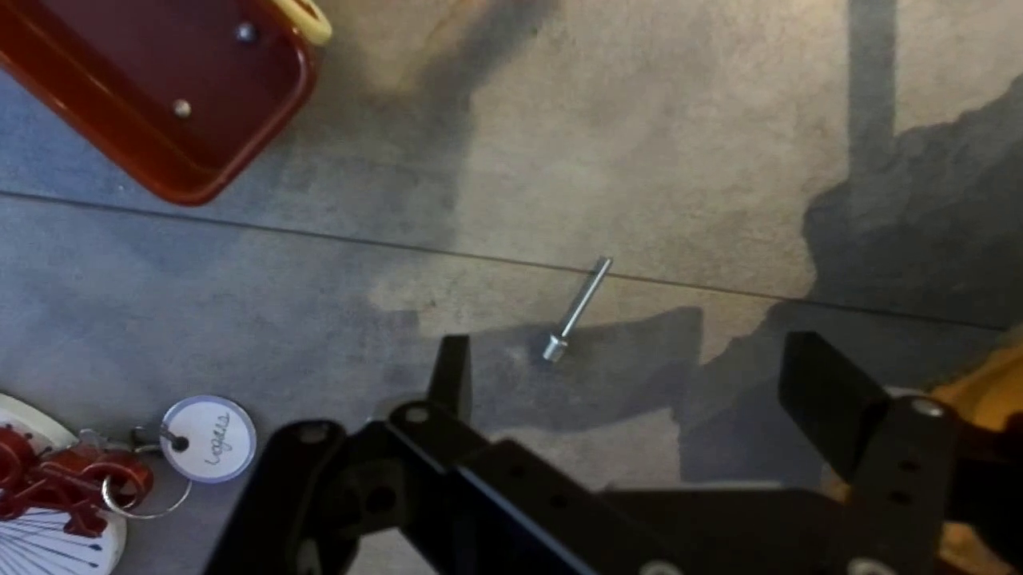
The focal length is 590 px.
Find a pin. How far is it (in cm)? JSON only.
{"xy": [586, 298], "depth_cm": 18.8}
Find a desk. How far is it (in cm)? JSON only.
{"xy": [679, 200], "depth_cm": 17.8}
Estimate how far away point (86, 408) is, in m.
0.200
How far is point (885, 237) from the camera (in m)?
0.184
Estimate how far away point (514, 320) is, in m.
0.192
